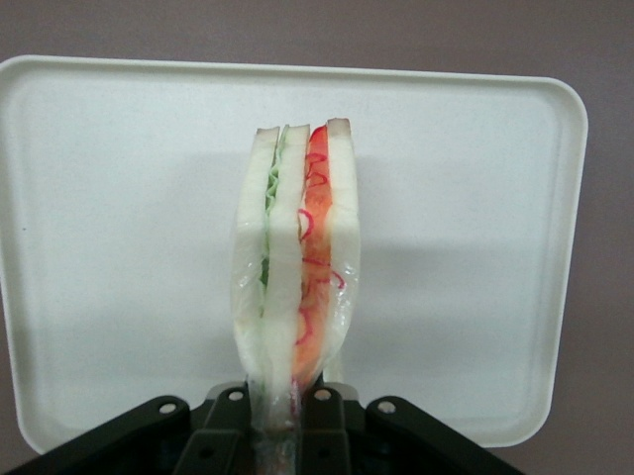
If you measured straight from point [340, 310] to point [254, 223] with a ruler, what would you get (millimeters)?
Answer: 40 millimeters
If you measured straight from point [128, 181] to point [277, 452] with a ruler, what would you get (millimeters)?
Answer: 203 millimeters
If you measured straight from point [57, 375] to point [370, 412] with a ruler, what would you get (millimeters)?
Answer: 255 millimeters
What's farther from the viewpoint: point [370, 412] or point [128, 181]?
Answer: point [128, 181]
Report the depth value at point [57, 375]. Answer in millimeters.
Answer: 265 millimeters
